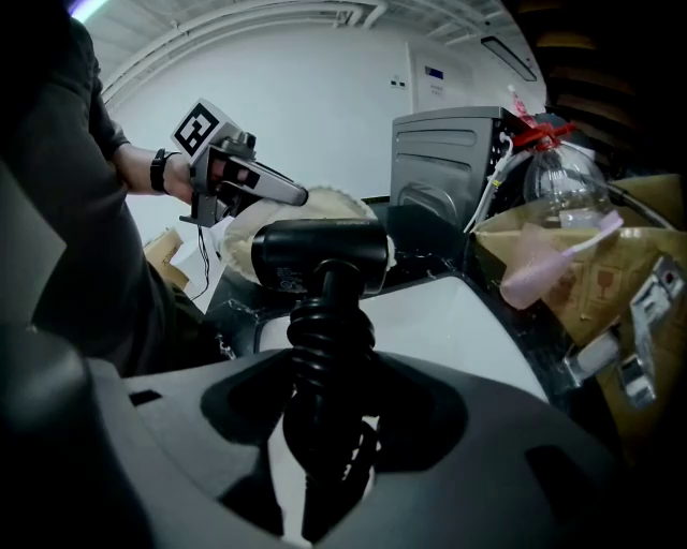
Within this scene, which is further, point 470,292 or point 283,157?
point 283,157

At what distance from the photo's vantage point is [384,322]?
19.8cm

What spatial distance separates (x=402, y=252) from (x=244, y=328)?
0.26m

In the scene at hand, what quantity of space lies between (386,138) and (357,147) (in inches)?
14.61

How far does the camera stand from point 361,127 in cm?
139.9

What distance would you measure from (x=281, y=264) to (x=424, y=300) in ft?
0.63

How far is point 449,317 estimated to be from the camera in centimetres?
19.2

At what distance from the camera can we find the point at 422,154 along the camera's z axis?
18.49 inches

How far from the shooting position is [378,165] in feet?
5.63

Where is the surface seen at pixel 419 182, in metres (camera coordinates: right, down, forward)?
(0.326, -0.353, 0.541)

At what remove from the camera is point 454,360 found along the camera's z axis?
0.16 metres

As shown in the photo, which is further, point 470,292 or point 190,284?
point 190,284

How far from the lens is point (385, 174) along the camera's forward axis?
179.6 cm

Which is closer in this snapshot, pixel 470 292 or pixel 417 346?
pixel 417 346

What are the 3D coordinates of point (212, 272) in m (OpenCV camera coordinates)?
(-1.525, -0.004, 1.725)

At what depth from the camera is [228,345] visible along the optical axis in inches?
6.10

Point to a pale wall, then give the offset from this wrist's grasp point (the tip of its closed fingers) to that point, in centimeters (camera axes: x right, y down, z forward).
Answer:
[323,130], offset (-11.5, -156.4, 127.1)

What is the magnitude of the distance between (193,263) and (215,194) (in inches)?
75.00
